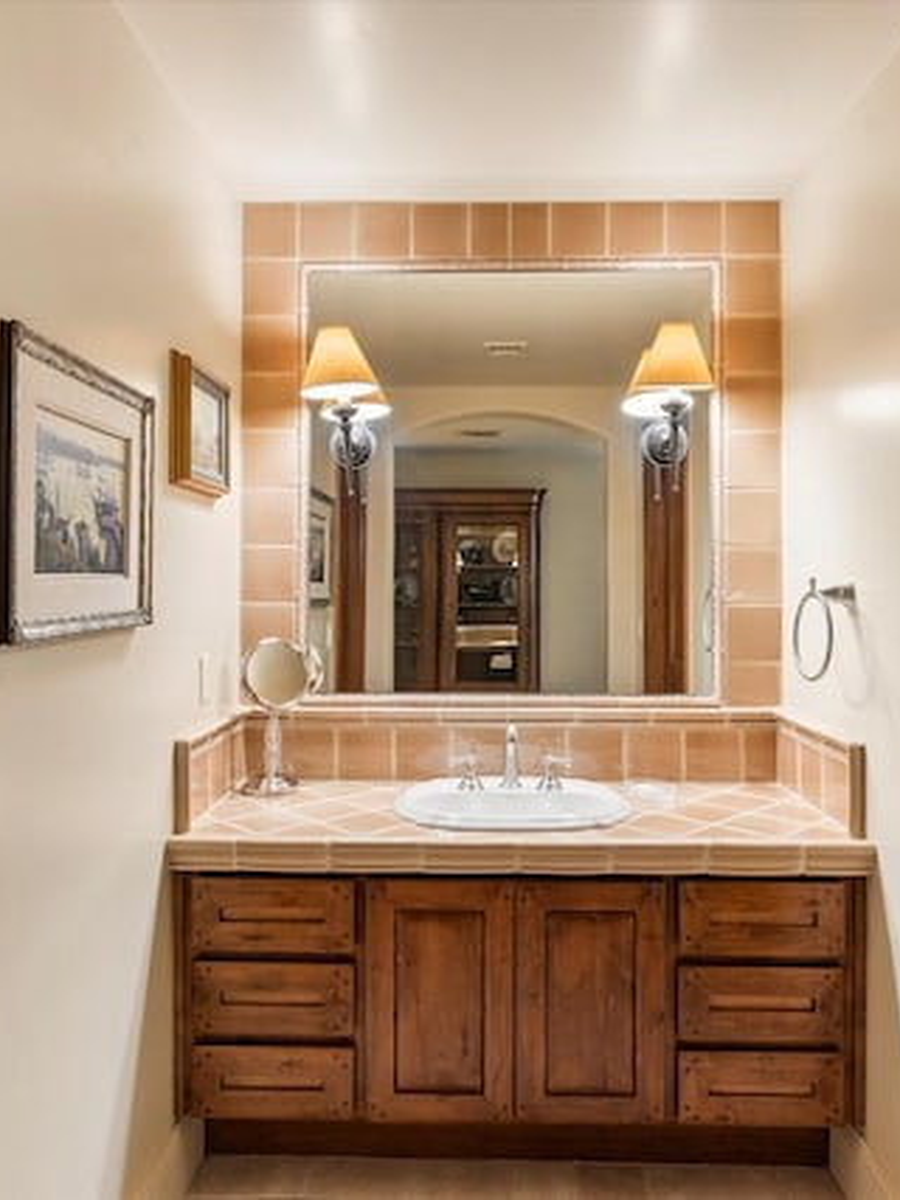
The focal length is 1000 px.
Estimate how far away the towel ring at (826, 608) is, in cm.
236.3
